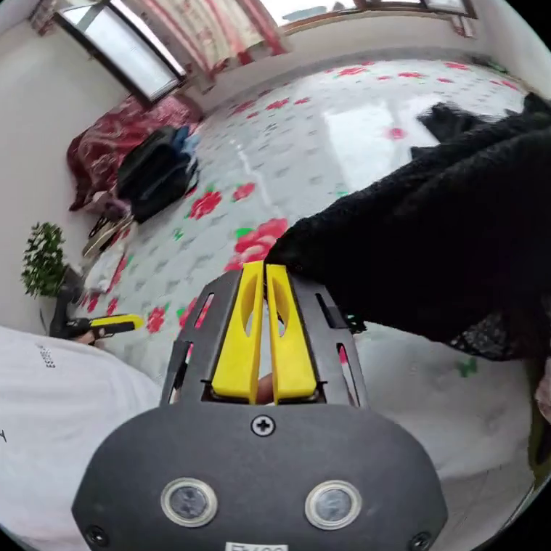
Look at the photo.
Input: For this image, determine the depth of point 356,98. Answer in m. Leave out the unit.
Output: 0.649
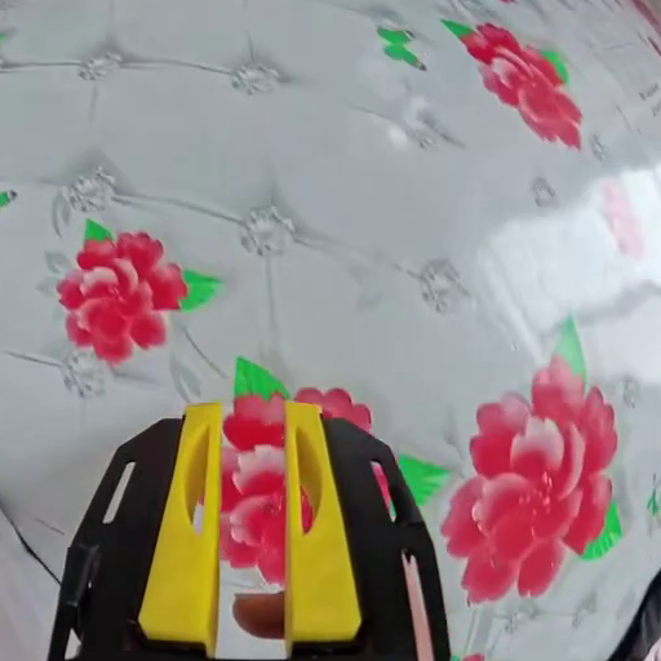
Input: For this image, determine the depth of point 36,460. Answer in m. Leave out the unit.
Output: 0.166
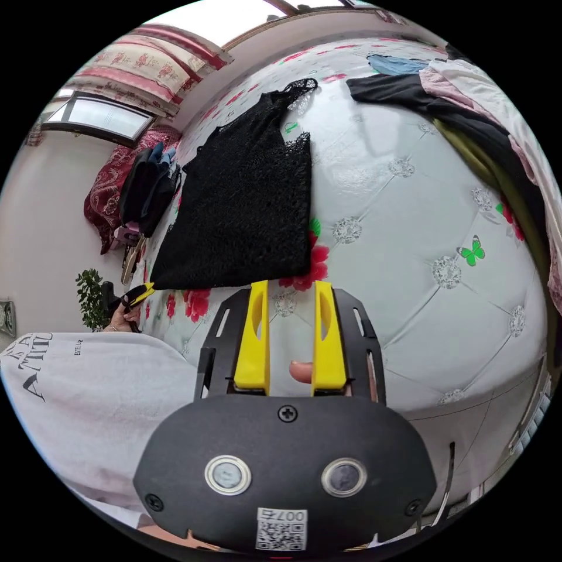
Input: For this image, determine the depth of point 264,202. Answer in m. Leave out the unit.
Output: 0.252
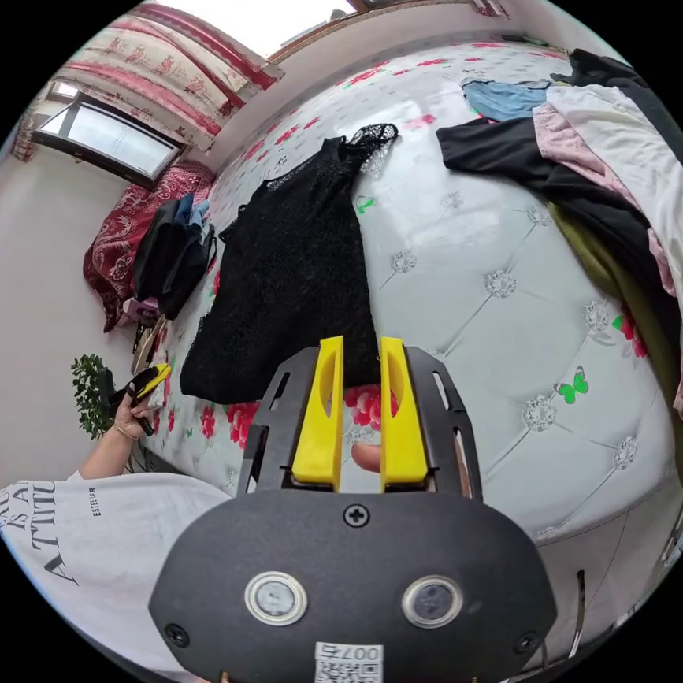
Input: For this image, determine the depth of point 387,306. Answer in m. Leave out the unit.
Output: 0.276
